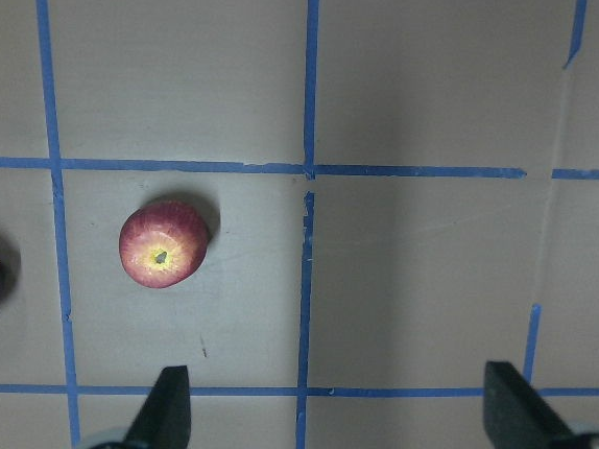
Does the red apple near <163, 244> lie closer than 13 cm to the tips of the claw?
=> No
